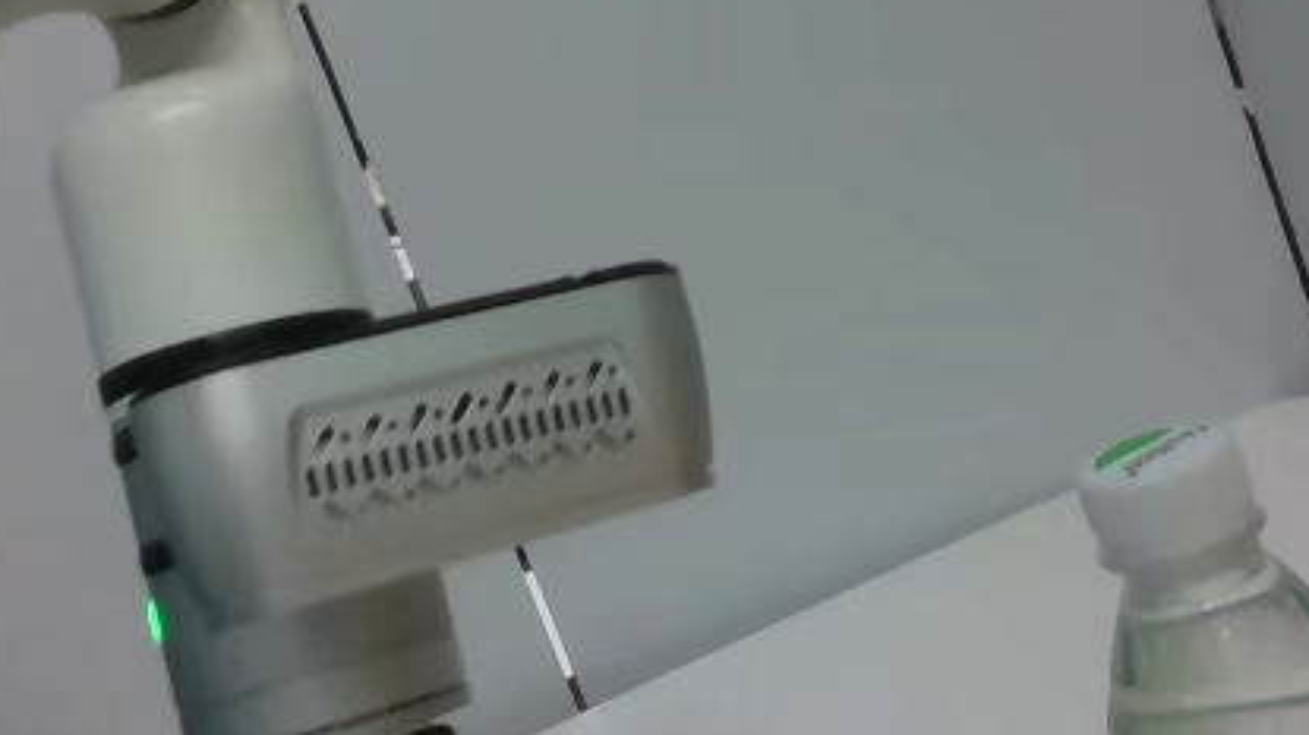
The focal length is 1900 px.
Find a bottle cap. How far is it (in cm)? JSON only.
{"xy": [1165, 496], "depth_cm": 36.8}
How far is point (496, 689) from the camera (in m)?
0.890
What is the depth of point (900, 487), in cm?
91.9
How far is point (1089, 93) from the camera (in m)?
0.917
